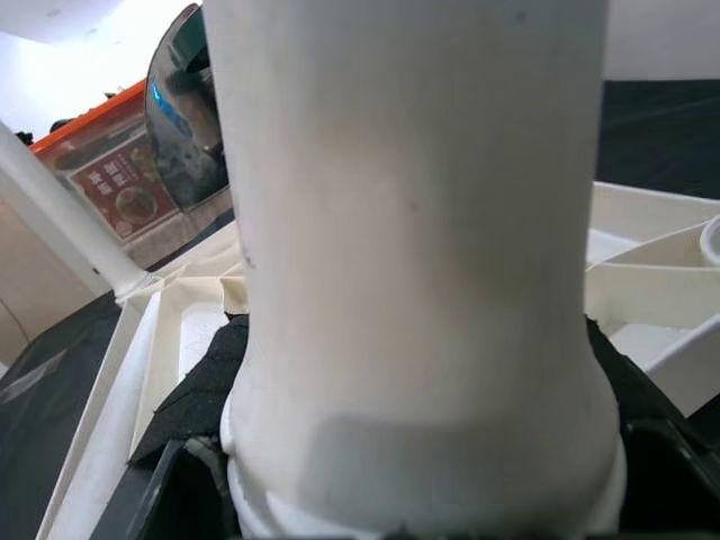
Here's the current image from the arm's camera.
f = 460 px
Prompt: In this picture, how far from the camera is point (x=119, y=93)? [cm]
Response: 98.0 centimeters

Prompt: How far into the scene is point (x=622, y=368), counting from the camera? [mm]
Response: 75 millimeters

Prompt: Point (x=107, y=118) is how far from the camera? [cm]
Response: 99.4 centimeters

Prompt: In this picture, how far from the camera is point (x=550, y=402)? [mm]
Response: 61 millimeters

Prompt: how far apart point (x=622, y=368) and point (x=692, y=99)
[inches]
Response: 14.9 inches

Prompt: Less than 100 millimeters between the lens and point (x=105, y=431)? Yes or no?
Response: No

